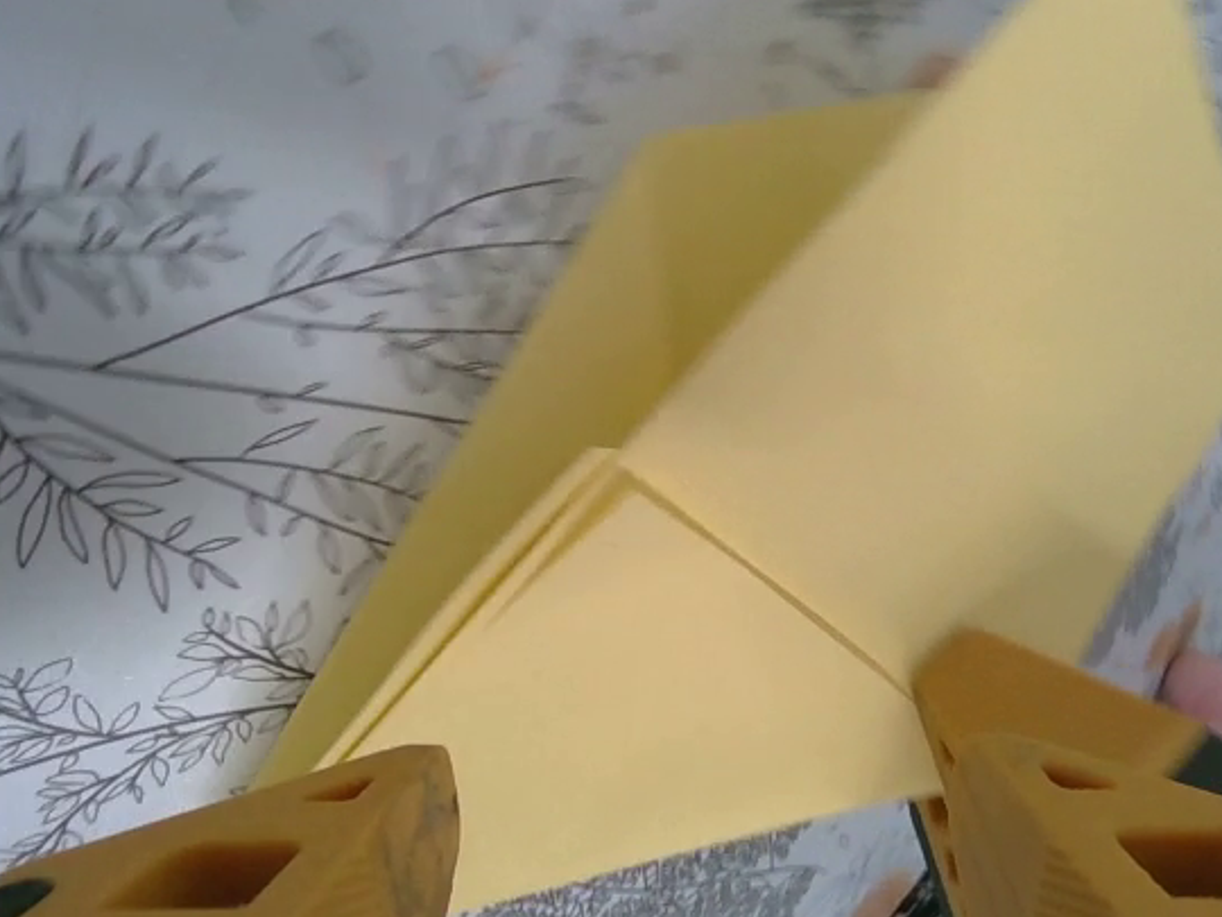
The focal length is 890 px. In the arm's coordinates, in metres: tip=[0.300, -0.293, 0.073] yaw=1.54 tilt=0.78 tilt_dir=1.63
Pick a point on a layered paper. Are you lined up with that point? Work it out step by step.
Layered paper: at (876, 429)
Where the gripper would land if lowered straight down: (504, 641)
Offset right in the picture ≈ 0.055 m
Offset up in the picture ≈ 0.020 m
Picture right, in the arm's axes = (cos(yaw), sin(yaw)) = (cos(1.54), sin(1.54)) = (0.031, 1.000)
Picture up, in the arm's axes = (-sin(yaw), cos(yaw)) = (-1.000, 0.031)
Move = offset right × picture right + offset up × picture up = 0.055 × (0.031, 1.000) + 0.020 × (-1.000, 0.031) = (-0.018, 0.056) m
New position = tip + move = (0.300, -0.293) + (-0.018, 0.056) = (0.282, -0.237) m
Length of the move = √((-0.018)² + 0.056²) = 0.059 m
Lined up (within 0.02 m)? 0.059 ≥ 0.02, so no
